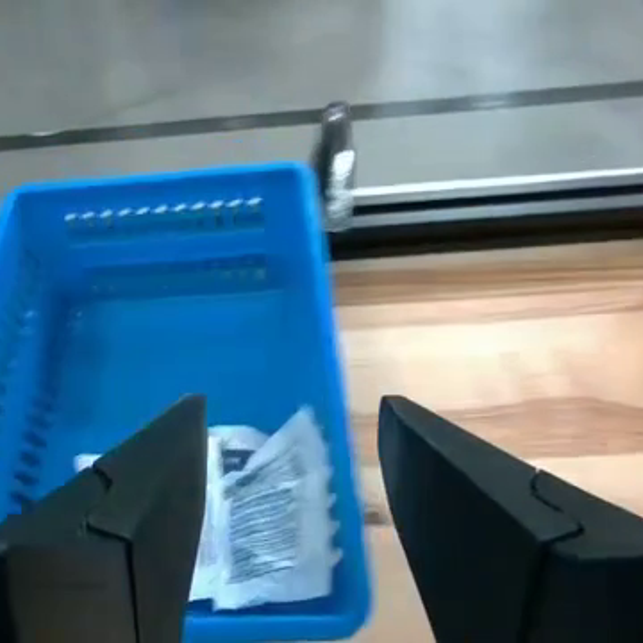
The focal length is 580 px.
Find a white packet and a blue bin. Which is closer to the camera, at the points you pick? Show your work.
White packet: at (274, 501), depth ≈ 17.5 cm
Blue bin: at (150, 293), depth ≈ 23.9 cm
Depths: 17.5 < 23.9
Closer to the camera: white packet
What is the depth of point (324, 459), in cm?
16.1
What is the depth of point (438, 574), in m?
0.08
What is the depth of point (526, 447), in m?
0.19
